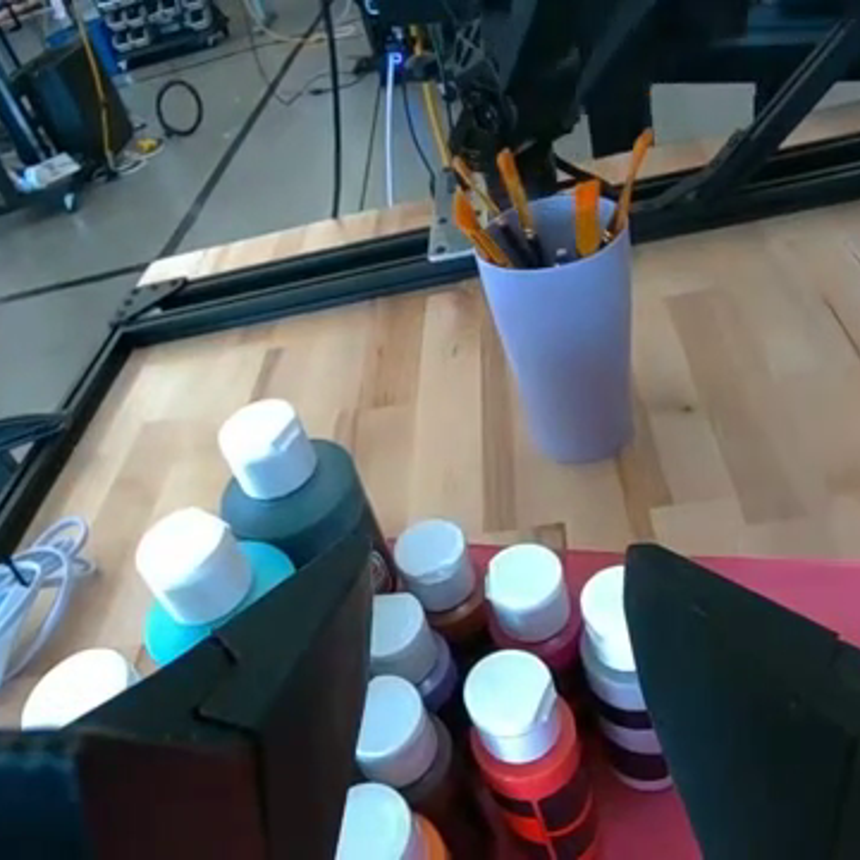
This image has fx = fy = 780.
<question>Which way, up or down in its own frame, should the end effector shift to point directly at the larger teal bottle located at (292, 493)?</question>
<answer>Down</answer>
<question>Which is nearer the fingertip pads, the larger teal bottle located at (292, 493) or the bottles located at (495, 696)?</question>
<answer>The bottles</answer>
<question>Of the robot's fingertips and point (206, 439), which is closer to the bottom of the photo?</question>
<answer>The robot's fingertips</answer>
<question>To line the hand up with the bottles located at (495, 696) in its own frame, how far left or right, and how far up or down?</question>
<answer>Right 0.9 cm, down 9.5 cm</answer>
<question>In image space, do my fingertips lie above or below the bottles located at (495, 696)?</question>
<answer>Above</answer>
